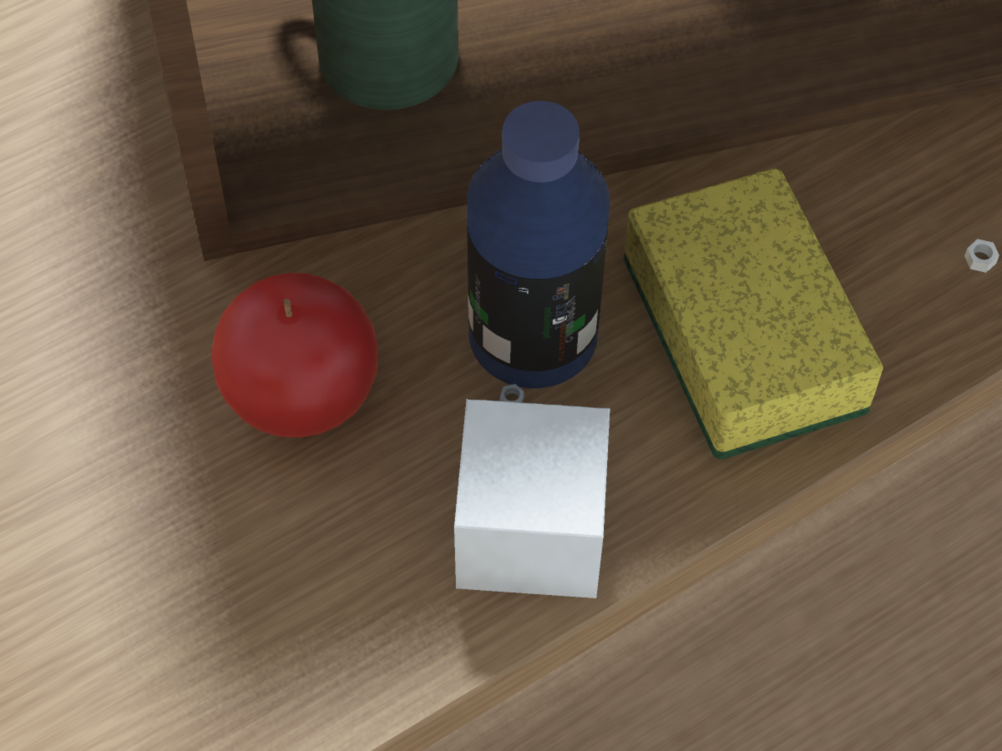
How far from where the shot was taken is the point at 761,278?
34.75 inches

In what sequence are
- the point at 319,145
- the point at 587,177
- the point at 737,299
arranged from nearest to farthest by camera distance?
the point at 587,177
the point at 737,299
the point at 319,145

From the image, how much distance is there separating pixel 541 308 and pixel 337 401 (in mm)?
94

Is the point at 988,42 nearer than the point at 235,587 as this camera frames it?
No

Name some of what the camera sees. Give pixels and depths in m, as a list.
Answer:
- bottle [536,250]: 0.807 m
- sponge [750,313]: 0.873 m

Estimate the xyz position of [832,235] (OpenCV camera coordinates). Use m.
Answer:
(0.155, -0.065, 0.941)

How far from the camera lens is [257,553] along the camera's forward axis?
856 millimetres

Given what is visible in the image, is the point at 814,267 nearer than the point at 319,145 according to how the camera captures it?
Yes

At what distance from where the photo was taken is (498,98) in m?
0.963

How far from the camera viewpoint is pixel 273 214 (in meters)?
0.928

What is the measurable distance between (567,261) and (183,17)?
0.590 ft

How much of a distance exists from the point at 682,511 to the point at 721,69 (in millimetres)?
233

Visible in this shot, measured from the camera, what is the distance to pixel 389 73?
3.072 ft

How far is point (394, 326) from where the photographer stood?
0.914 metres

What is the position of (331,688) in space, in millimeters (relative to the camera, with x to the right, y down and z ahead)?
(-69, 128, 825)

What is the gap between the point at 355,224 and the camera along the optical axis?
0.939 m

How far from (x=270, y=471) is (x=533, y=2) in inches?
10.99

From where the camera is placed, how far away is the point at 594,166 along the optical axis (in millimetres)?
826
